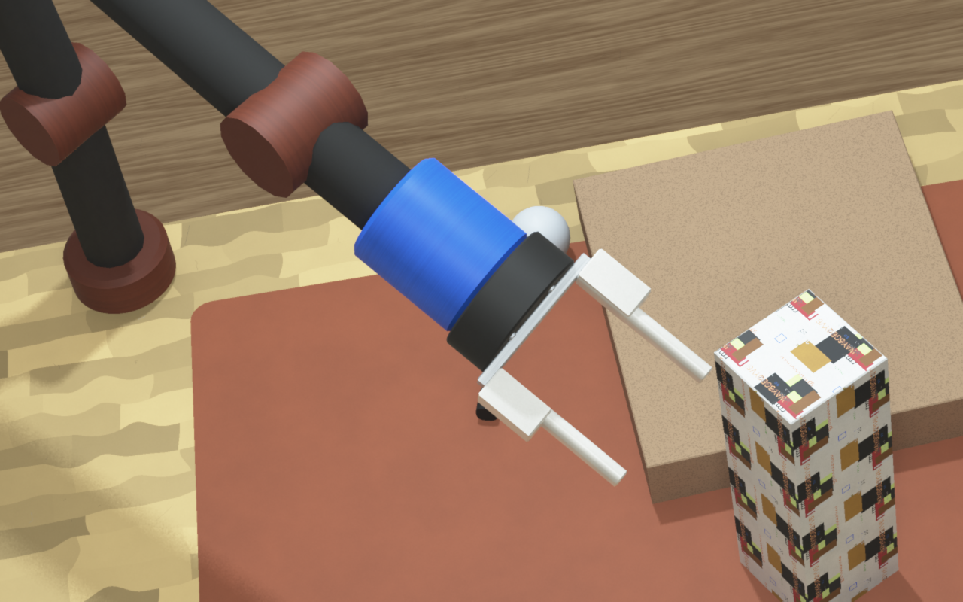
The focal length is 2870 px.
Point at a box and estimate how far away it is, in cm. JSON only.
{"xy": [809, 454], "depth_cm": 162.0}
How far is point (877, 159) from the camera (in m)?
1.932
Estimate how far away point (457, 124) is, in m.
2.920
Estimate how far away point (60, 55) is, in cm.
183.9
